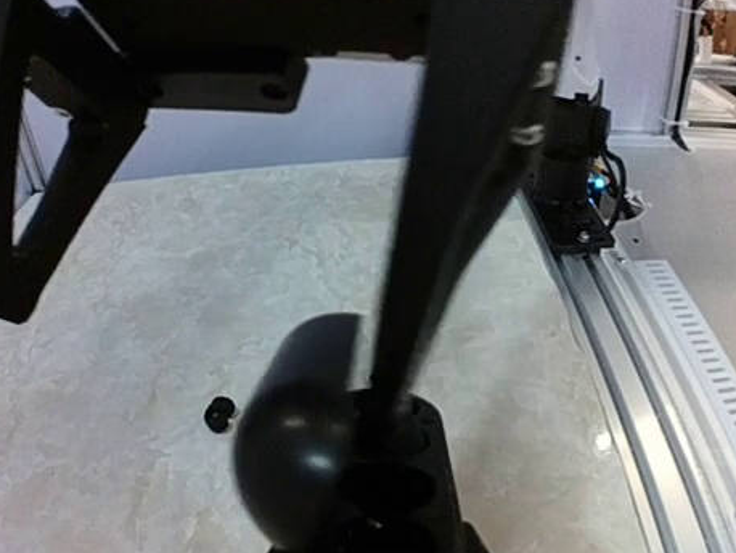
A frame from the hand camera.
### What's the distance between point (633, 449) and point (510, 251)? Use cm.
Approximately 24.5 cm.

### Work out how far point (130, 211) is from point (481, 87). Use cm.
Approximately 67.3 cm.

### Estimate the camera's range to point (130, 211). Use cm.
Approximately 66.1 cm.

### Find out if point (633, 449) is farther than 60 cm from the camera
No.

